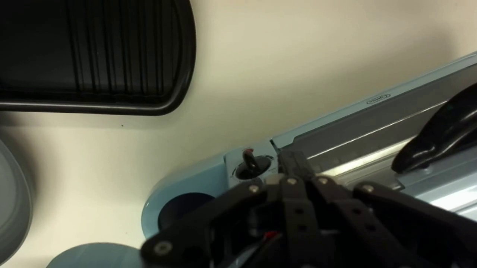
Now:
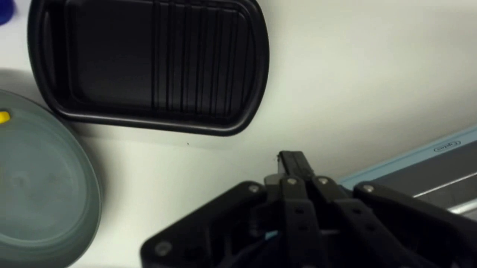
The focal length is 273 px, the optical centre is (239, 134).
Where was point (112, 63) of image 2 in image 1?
[24, 43]
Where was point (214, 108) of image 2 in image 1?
[146, 87]
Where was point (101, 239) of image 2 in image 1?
[40, 231]
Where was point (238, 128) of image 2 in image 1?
[171, 105]
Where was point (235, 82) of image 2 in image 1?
[164, 59]
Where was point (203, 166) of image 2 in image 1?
[141, 147]
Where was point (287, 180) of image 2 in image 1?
on the gripper
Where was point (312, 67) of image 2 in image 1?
[241, 41]
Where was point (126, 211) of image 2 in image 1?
[64, 200]
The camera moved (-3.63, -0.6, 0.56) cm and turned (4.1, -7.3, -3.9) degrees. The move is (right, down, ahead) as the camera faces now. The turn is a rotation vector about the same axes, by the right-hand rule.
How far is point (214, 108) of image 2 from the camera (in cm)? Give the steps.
Match in image 1: (146, 87)
Lens distortion: small
With the camera's turn undone = (146, 87) rotated by (-4.1, 7.3, 3.9) degrees = (187, 103)
Disparity in x = 187 − 214 = -27 px
Pixels from centre = 187 − 239 = -52 px
Depth = (focal length × move right − pixels from centre × move ahead) / disparity = (273 × (-3.63) − (-52) × 0.56) / (-27) = (-990.99 − (-29.12)) / (-27) = -961.87 / (-27) = 35.6 cm
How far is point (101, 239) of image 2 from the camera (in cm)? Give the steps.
Match in image 1: (40, 231)
Lens distortion: small
With the camera's turn undone = (40, 231) rotated by (-4.1, 7.3, 3.9) degrees = (79, 233)
Disparity in x = 79 − 101 = -22 px
Pixels from centre = 79 − 239 = -160 px
Depth = (focal length × move right − pixels from centre × move ahead) / disparity = (273 × (-3.63) − (-160) × 0.56) / (-22) = (-990.99 − (-89.6)) / (-22) = -901.39 / (-22) = 41.0 cm
